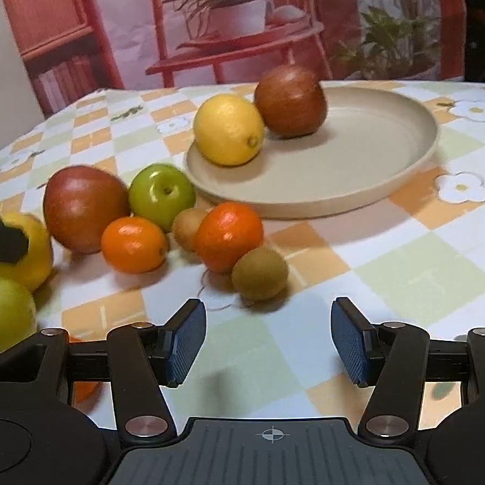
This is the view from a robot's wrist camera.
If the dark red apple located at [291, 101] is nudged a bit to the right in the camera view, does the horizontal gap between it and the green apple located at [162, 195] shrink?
no

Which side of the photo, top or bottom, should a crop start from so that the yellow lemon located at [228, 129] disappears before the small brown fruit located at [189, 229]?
top

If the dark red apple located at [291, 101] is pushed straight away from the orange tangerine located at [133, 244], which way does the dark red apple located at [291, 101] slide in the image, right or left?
right

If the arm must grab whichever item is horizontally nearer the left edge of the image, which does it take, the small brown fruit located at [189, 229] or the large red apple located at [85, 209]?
the large red apple

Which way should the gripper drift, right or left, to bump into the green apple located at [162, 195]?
left

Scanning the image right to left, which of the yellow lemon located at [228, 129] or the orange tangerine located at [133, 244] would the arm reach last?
the orange tangerine

